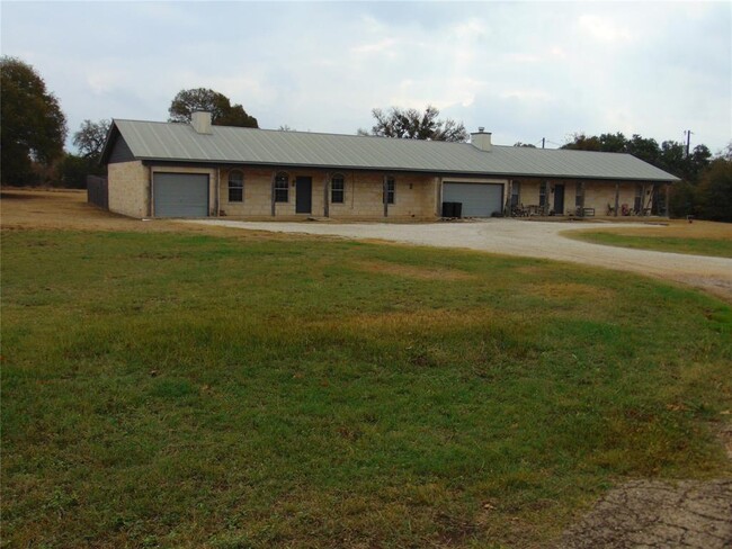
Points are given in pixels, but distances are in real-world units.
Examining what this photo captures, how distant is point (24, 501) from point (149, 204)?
28190mm

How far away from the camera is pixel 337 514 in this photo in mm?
4305

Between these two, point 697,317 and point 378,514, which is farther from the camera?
point 697,317

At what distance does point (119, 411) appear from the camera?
18.7ft

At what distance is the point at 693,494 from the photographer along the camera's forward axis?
4.71 m

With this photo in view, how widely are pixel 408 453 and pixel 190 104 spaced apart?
73040mm

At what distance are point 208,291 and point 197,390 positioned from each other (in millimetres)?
4218

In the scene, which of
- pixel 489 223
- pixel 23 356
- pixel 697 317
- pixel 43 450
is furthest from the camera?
pixel 489 223

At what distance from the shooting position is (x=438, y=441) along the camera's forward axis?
541cm

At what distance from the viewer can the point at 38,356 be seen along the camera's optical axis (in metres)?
6.70

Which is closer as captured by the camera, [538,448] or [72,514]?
[72,514]

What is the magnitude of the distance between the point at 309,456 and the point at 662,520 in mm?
2323

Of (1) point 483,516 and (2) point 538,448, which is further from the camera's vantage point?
(2) point 538,448

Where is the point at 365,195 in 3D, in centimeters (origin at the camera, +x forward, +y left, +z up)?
(3759, 3, 416)

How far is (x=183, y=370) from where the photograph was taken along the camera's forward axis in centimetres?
654

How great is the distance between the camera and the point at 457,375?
6.90m

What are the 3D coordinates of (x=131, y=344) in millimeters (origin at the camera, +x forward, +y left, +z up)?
(7121, 2332, -699)

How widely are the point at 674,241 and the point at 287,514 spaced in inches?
914

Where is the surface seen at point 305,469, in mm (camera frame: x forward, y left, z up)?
(4863, 409, -1326)

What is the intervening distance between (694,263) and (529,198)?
26562 mm

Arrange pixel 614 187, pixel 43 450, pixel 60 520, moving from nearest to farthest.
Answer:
pixel 60 520 < pixel 43 450 < pixel 614 187

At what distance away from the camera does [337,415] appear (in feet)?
18.9

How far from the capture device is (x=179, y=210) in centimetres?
3219
